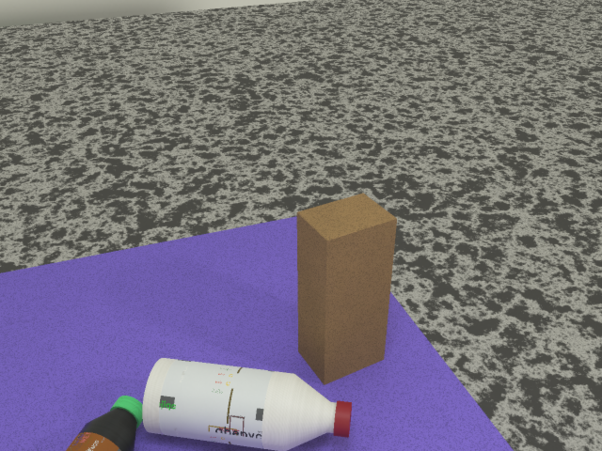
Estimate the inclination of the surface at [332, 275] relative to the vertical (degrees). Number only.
0
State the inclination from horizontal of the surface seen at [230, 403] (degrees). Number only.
39
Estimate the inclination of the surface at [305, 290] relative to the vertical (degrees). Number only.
0
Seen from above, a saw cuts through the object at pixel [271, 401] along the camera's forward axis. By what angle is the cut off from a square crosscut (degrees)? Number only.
10
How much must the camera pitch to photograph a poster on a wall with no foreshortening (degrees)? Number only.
32
